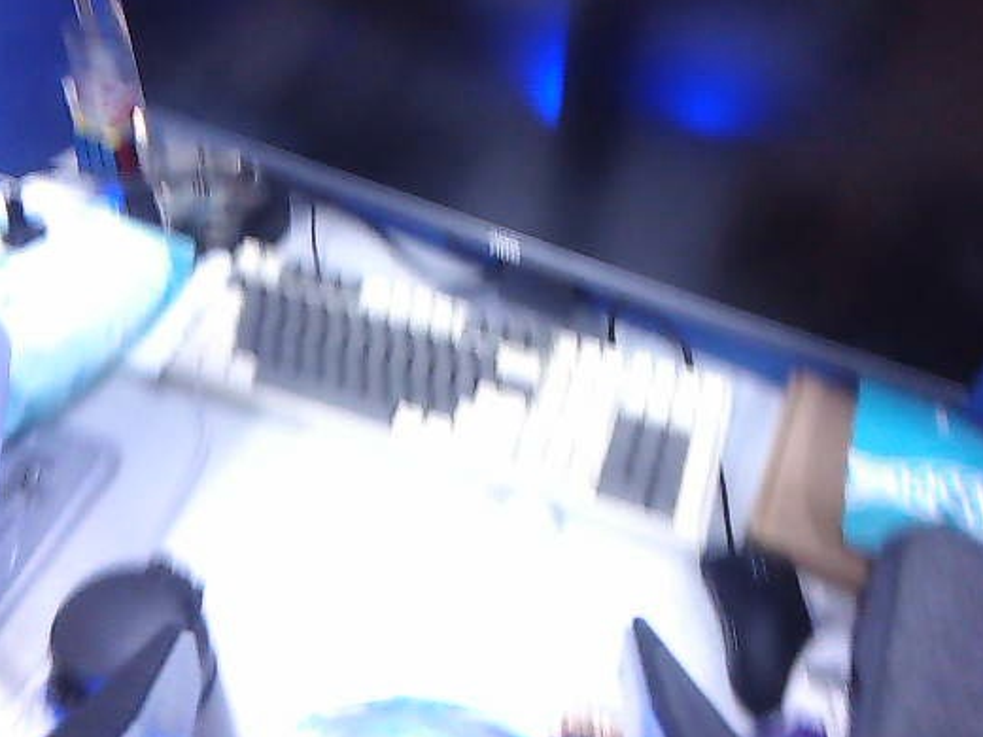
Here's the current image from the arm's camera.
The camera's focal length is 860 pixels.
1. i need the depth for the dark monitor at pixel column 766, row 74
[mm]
453
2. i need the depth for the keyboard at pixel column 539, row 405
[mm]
675
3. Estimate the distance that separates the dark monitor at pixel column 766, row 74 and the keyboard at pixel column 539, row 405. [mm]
321
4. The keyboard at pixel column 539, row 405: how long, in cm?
43.1
